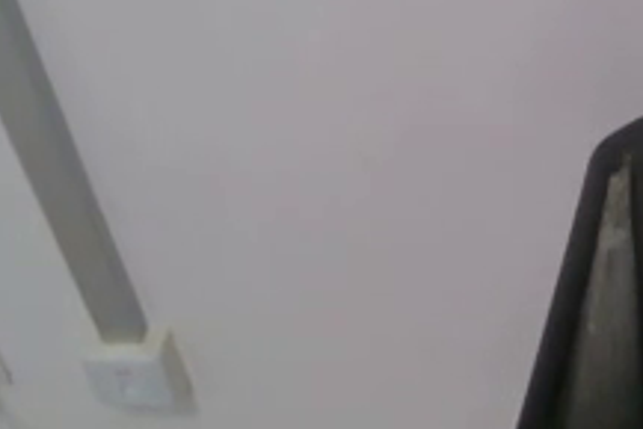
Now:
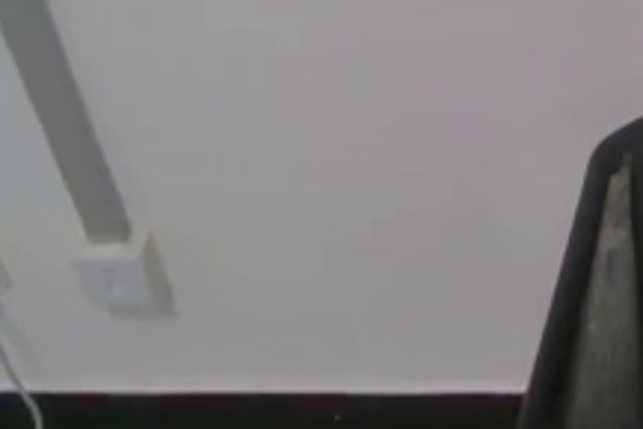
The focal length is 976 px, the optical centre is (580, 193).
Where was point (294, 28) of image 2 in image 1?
[332, 115]
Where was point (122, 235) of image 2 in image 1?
[138, 335]
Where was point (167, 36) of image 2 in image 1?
[188, 126]
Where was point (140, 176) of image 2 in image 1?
[157, 272]
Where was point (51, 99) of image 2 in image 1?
[57, 195]
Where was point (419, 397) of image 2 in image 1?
out of view
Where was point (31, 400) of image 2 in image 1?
out of view
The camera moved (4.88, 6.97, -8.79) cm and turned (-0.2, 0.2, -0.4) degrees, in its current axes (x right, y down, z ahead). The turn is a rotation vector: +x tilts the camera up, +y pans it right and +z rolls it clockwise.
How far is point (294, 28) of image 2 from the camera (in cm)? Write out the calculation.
Match in image 1: (332, 115)
Lens distortion: small
Corrected for the turn = (332, 115) rotated by (0.2, -0.2, 0.4) degrees = (329, 110)
Parallax in y = 110 − 28 = 82 px
Pixels from centre = 110 − 193 = -83 px
Depth = (focal length × move down − pixels from centre × move ahead) ÷ parallax = (976 × 6.97 − (-83) × (-8.79)) ÷ 82 = (6802.72 − 729.57) ÷ 82 = 6073.15 ÷ 82 = 74.1 cm
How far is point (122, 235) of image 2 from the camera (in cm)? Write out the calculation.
Match in image 1: (138, 335)
Lens distortion: small
Corrected for the turn = (138, 335) rotated by (0.2, -0.2, 0.4) degrees = (133, 329)
Parallax in y = 329 − 235 = 94 px
Pixels from centre = 329 − 193 = 136 px
Depth = (focal length × move down − pixels from centre × move ahead) ÷ parallax = (976 × 6.97 − 136 × (-8.79)) ÷ 94 = (6802.72 − (-1195.44)) ÷ 94 = 7998.16 ÷ 94 = 85.1 cm
